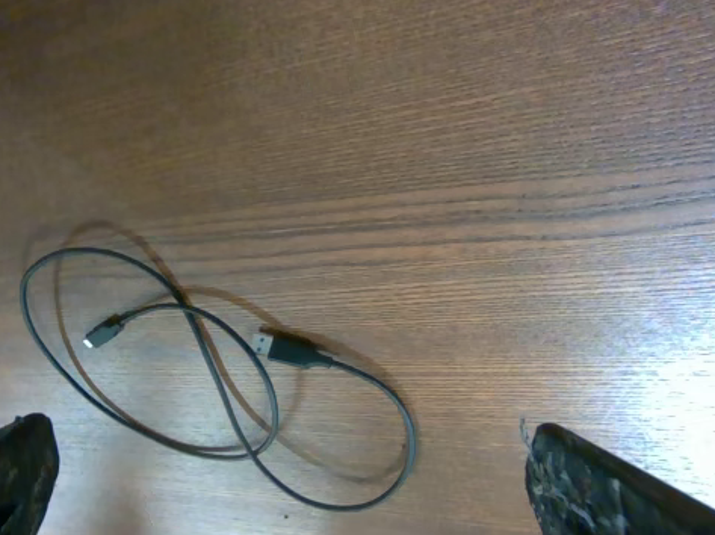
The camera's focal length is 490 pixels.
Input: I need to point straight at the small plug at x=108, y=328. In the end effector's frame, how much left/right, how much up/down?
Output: To center the small plug at x=108, y=328 on the tool axis, the gripper moves 0.129 metres left and 0.106 metres down.
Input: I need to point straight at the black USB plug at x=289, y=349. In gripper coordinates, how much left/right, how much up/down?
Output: In gripper coordinates, pointing the fingers straight at the black USB plug at x=289, y=349 calls for a shift of 0.005 metres left and 0.093 metres down.
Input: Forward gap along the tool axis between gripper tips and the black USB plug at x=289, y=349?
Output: It's 0.168 metres.
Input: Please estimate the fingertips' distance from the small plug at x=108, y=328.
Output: The fingertips are 0.268 metres from the small plug at x=108, y=328.
